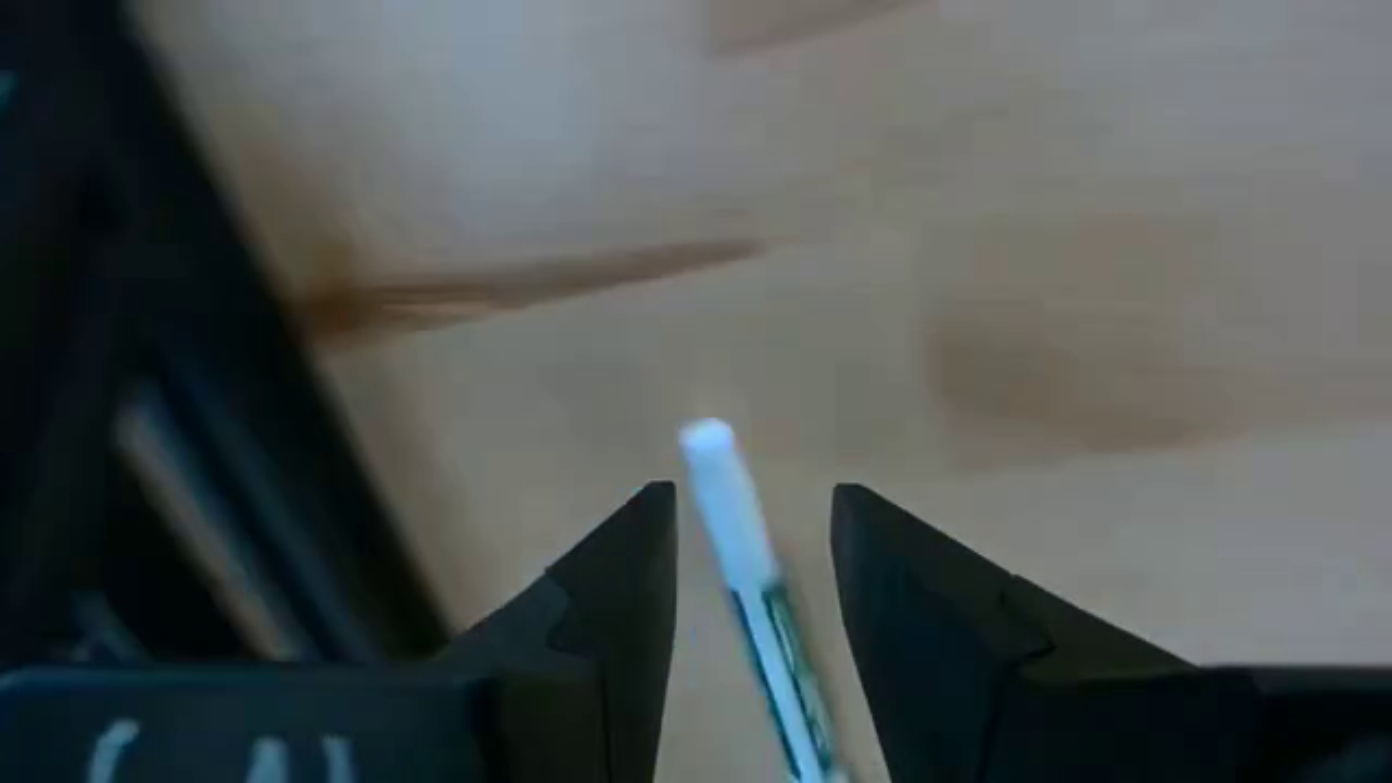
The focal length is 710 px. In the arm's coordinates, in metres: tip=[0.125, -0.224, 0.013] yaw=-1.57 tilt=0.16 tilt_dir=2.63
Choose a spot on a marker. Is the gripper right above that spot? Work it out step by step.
Marker: pixel (723, 486)
Spot straight below the gripper: (766, 451)
Error right in the picture ~ -0.008 m
Error up in the picture ~ -0.008 m
Picture right, in the arm's axes = (cos(yaw), sin(yaw)) = (cos(-1.57), sin(-1.57)) = (0.001, -1.000)
Picture up, in the arm's axes = (-sin(yaw), cos(yaw)) = (1.000, 0.001)
Move = error right * picture right + error up * picture up = -0.008 * (0.001, -1.000) + (-0.008) * (1.000, 0.001) = (-0.008, 0.008) m
New position = tip + move = (0.125, -0.224) + (-0.008, 0.008) = (0.117, -0.216) m
Length of the move = sqrt((-0.008)**2 + 0.008**2) = 0.011 m
Lined up (within 0.02 m)? 0.011 < 0.02, so yes
